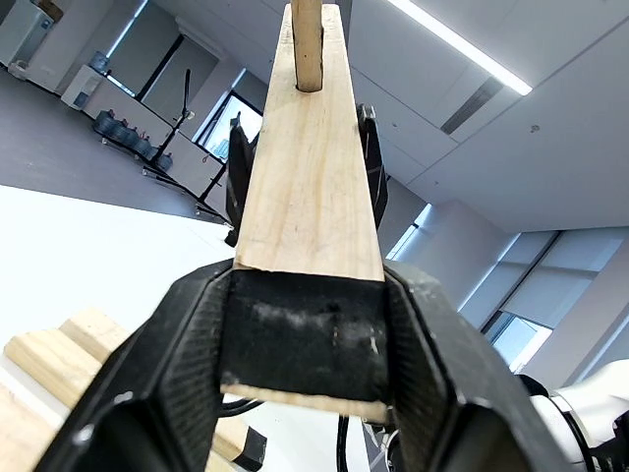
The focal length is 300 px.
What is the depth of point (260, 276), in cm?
8.0
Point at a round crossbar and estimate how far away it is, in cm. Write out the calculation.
Location: (307, 44)
Endpoints: (294, 46), (322, 45)
Apparent size = √((322 - 294)² + (46 - 45)²) = 28 px
True size ≈ 1.2 cm
Depth = focal length · true size / apparent size = 300 · 1.2 / 28 = 12.9 cm
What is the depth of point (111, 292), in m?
0.408
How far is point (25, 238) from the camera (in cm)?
38.2
